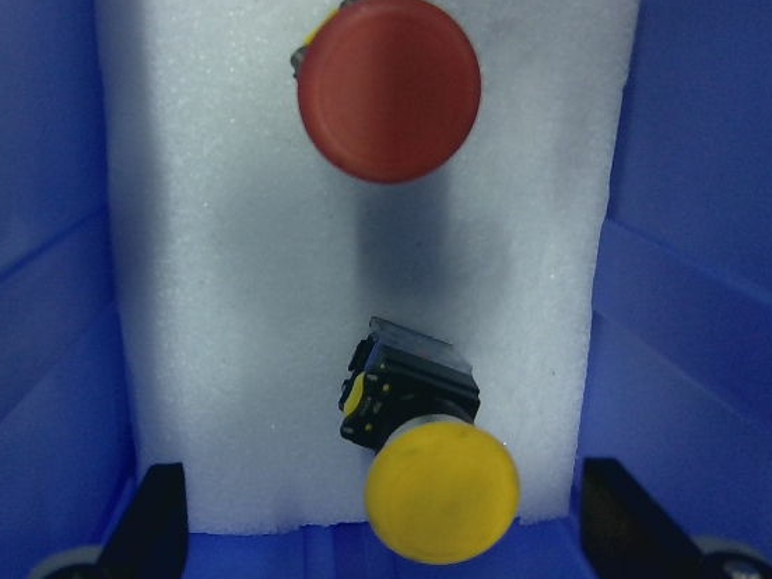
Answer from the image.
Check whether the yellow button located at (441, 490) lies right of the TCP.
yes
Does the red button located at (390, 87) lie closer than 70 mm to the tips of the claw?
no
